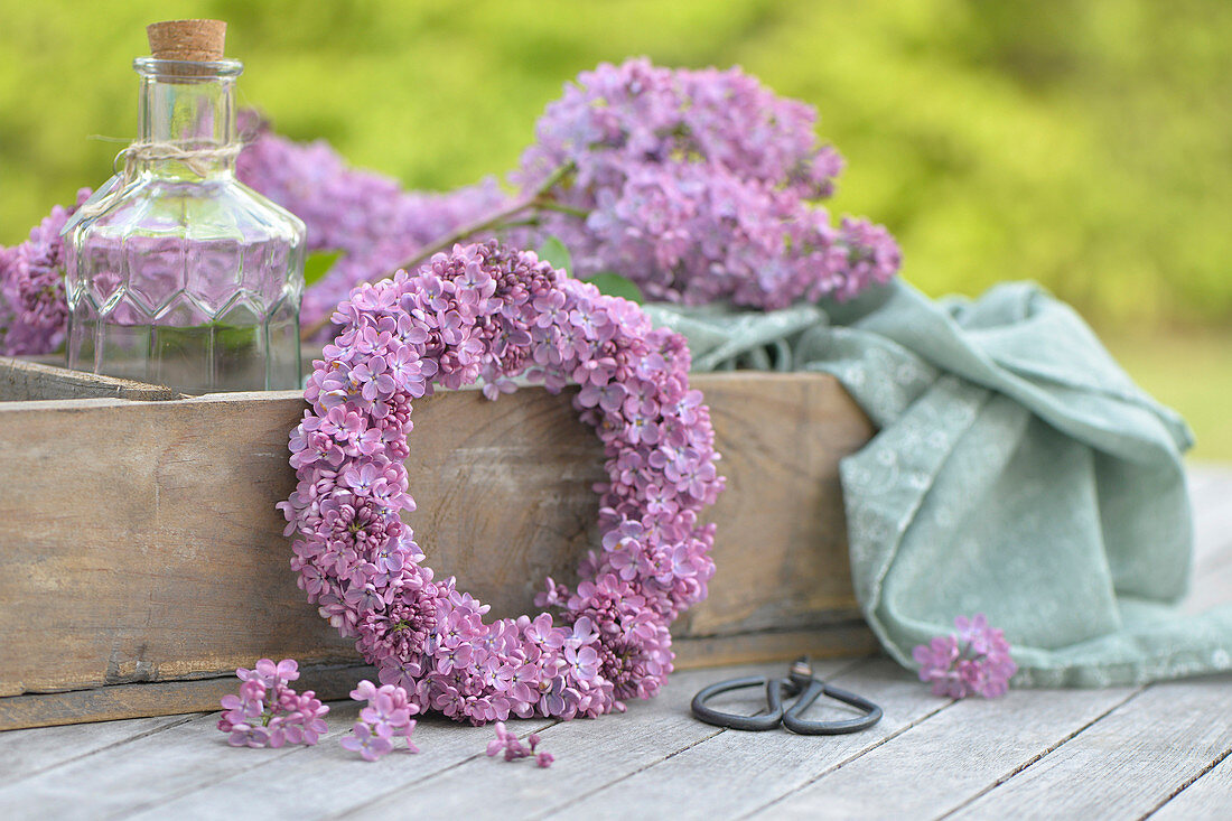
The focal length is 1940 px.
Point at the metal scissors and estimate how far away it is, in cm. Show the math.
Location: (791, 714)
Endpoints: (692, 701), (879, 709)
Apparent size = √((879 - 692)² + (709 - 701)²) = 187 px
True size ≈ 8.1 cm
Distance from the camera = focal length × true size / apparent size = 1940 × 8.1 / 187 = 84.0 cm
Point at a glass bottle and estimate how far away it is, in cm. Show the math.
Location: (185, 252)
Endpoints: (175, 59), (193, 392)
Apparent size = √((193 - 175)² + (392 - 59)²) = 333 px
True size ≈ 14.3 cm
Distance from the camera = focal length × true size / apparent size = 1940 × 14.3 / 333 = 83.3 cm
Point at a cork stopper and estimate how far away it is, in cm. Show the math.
Location: (187, 39)
Endpoints: (149, 39), (225, 39)
Apparent size = 225 - 149 = 76 px
True size ≈ 3.2 cm
Distance from the camera = focal length × true size / apparent size = 1940 × 3.2 / 76 = 81.7 cm
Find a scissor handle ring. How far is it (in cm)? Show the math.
Location: (829, 726)
Endpoints: (784, 712), (879, 711)
Apparent size = √((879 - 784)² + (712 - 711)²) = 95 px
True size ≈ 4.1 cm
Distance from the camera = focal length × true size / apparent size = 1940 × 4.1 / 95 = 83.7 cm
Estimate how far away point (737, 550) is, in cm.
91.6
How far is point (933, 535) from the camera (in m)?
0.920
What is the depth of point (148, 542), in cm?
78.5
